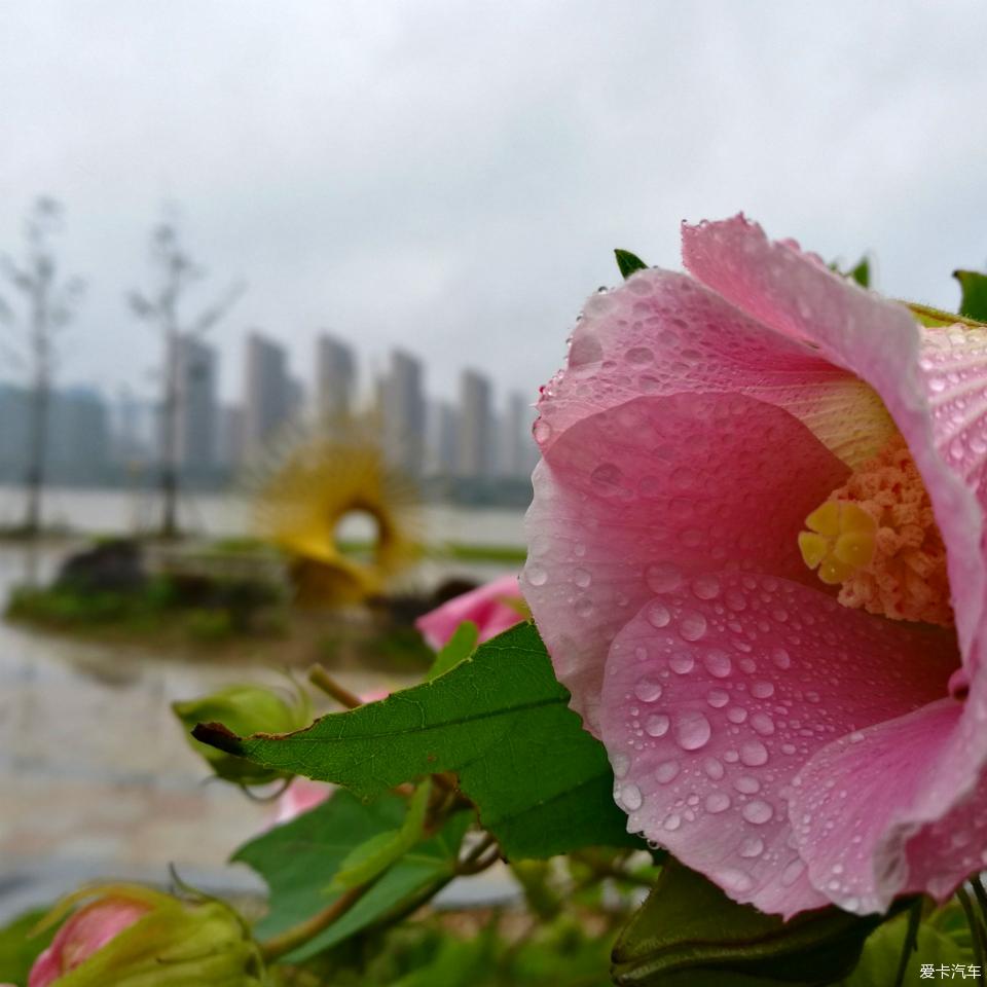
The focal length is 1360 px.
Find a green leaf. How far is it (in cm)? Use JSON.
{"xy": [470, 741], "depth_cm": 22.8}
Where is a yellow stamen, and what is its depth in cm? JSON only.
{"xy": [881, 542], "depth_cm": 20.2}
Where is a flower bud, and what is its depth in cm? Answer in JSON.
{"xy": [244, 724], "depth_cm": 32.4}
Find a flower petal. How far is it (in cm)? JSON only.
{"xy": [701, 358], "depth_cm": 20.2}
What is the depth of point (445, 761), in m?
0.226
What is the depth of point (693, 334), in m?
0.200
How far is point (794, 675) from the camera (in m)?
0.200
